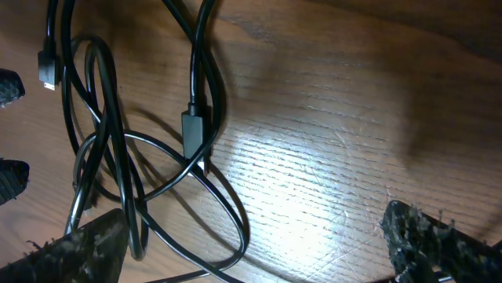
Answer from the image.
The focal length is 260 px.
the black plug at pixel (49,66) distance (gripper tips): 165 mm
